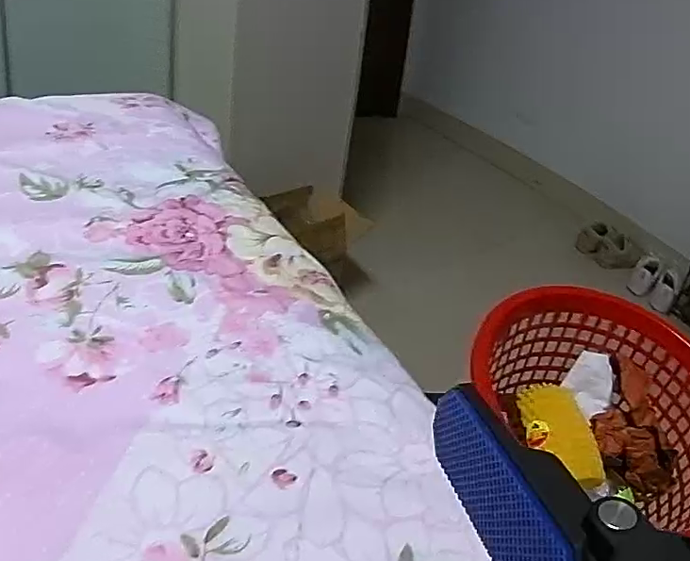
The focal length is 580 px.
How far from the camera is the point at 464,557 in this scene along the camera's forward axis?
200 millimetres

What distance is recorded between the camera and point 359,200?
6.103 ft

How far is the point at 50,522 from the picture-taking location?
177 mm

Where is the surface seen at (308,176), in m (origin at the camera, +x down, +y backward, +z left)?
(-0.234, -1.305, 0.080)

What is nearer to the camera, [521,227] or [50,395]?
[50,395]

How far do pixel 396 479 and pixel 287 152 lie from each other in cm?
107.2

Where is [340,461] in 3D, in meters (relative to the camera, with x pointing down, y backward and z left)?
(0.072, -0.225, -0.001)

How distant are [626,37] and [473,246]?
919 millimetres

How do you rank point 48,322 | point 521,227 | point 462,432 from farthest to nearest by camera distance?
point 521,227
point 48,322
point 462,432

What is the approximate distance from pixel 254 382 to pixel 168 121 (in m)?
0.314

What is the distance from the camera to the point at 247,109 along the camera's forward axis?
110.5 cm

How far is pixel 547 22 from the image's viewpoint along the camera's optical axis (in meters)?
1.926

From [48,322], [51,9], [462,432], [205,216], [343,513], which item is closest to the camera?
[462,432]

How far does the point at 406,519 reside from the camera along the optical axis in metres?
0.210

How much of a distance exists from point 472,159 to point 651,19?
0.946 metres

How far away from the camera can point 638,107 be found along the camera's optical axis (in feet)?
5.804

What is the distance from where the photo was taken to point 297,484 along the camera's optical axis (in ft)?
0.698

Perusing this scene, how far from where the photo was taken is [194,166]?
416 millimetres

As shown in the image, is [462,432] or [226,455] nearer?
[462,432]

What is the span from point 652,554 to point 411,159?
7.228 ft

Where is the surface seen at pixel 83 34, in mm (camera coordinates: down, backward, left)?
(-513, -1039, 525)

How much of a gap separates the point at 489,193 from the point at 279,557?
200.2cm

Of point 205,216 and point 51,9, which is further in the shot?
point 51,9
